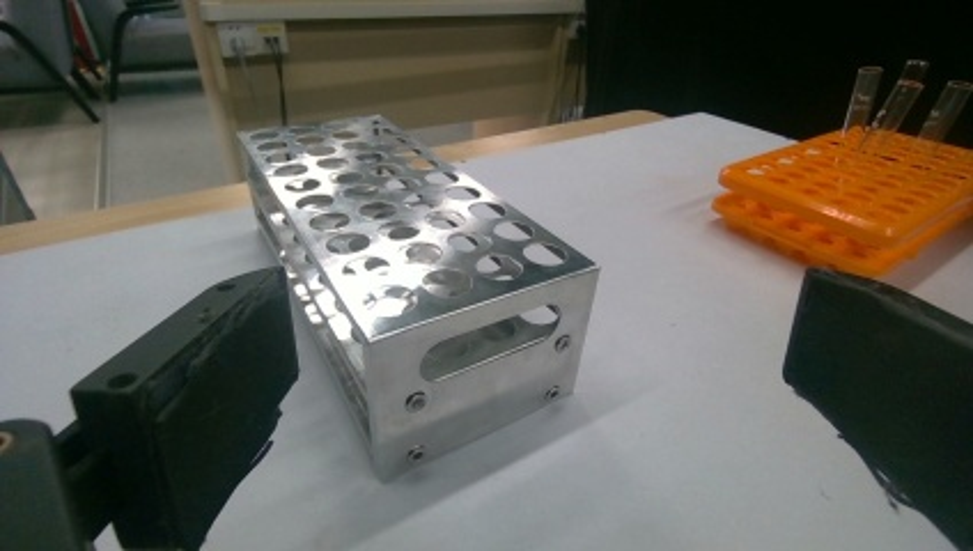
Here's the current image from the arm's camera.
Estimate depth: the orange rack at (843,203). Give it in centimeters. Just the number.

34.0

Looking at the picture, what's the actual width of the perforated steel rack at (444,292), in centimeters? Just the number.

12.1

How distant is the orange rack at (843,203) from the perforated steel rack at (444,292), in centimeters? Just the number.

30.8

